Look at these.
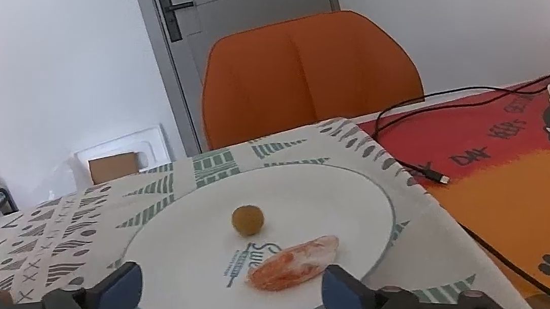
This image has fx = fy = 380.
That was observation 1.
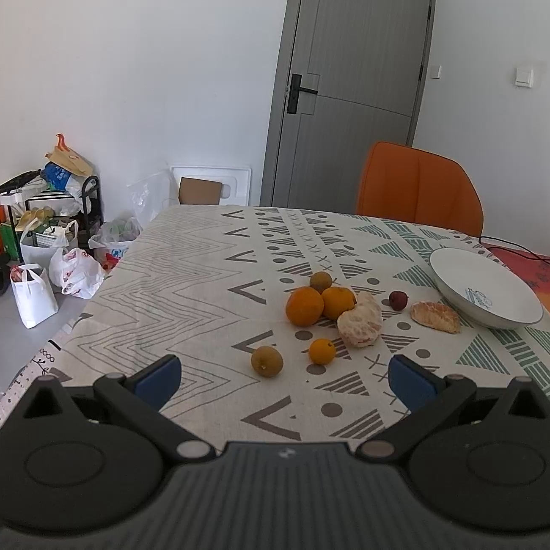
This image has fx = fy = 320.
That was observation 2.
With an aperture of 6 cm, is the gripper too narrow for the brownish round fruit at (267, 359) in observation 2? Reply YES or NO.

NO

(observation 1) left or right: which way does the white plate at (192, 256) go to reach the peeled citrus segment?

right

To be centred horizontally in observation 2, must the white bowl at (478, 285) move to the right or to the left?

left

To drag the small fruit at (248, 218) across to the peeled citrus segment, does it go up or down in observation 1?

down

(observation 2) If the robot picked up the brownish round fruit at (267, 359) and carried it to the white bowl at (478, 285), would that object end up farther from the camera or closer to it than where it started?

farther

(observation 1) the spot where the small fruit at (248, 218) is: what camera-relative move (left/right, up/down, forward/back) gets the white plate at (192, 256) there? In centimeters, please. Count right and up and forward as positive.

[4.8, 3.2, 0.9]

